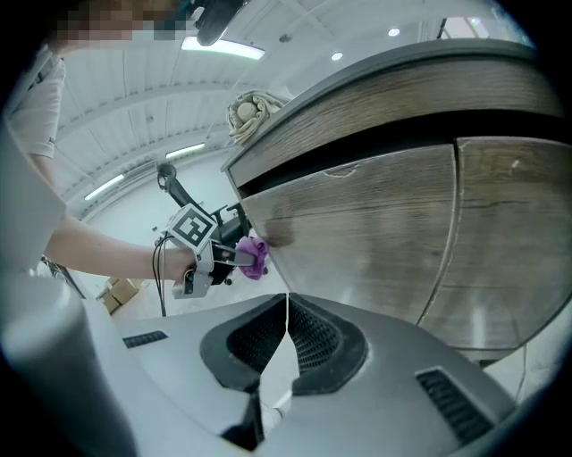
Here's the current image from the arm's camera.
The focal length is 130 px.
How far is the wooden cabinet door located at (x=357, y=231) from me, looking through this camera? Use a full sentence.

Relative to the camera, the wooden cabinet door located at (x=357, y=231) sits at a depth of 18.1cm.

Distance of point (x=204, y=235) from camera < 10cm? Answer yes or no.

no

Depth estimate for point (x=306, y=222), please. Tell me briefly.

The z-distance from the camera to point (x=306, y=222) is 23.3cm.

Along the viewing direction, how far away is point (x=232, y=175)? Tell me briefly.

Looking through the camera, point (x=232, y=175) is about 29.2cm away.

